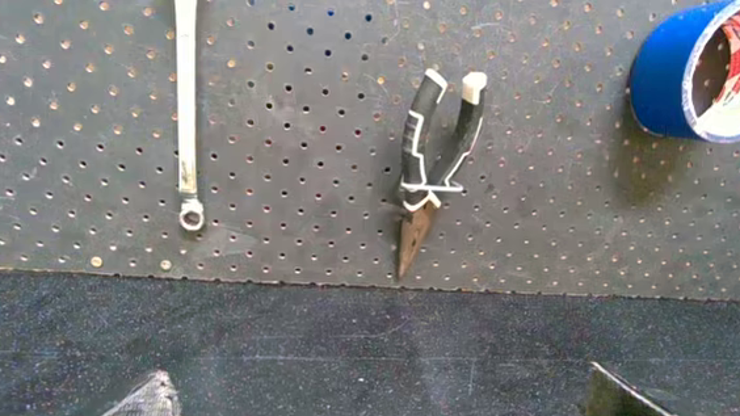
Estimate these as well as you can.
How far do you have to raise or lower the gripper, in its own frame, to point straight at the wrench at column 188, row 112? Up 20 millimetres
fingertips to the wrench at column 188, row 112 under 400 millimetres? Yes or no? Yes
